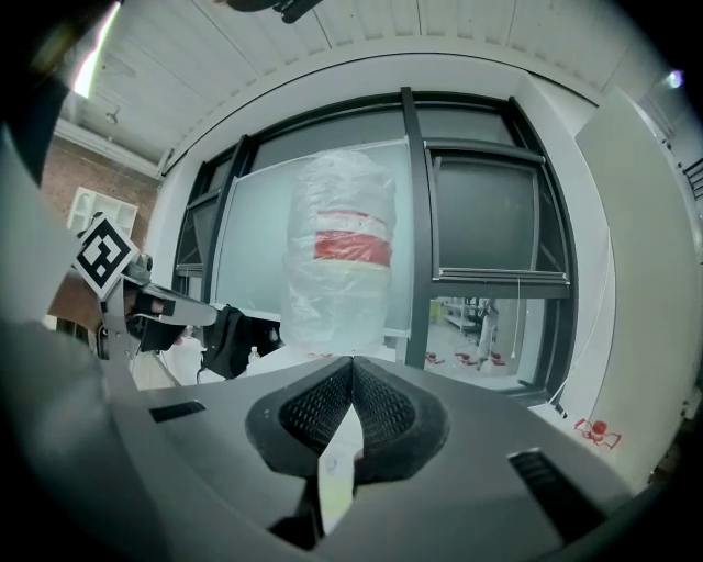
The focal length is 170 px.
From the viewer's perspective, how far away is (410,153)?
2.698 ft

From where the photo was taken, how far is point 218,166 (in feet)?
5.639

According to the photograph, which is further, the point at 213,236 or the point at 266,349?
the point at 213,236

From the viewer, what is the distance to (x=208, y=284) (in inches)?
48.82

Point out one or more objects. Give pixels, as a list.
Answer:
- ceiling (328, 43)

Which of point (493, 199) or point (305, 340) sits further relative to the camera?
point (493, 199)

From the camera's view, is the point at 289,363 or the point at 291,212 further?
the point at 291,212

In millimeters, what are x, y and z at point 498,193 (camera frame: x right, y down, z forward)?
(877, -499, 756)

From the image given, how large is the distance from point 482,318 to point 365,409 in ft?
4.612

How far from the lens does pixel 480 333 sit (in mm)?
1069

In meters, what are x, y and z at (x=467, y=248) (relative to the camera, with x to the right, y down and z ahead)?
(0.603, -0.145, 0.773)

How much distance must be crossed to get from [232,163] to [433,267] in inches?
82.60

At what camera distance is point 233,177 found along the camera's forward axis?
135.7cm

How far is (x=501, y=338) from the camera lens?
101.6 cm

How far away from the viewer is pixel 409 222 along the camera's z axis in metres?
0.858

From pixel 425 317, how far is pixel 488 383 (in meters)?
0.844

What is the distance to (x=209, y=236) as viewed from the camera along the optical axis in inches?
49.56

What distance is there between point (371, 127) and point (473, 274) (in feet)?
4.381
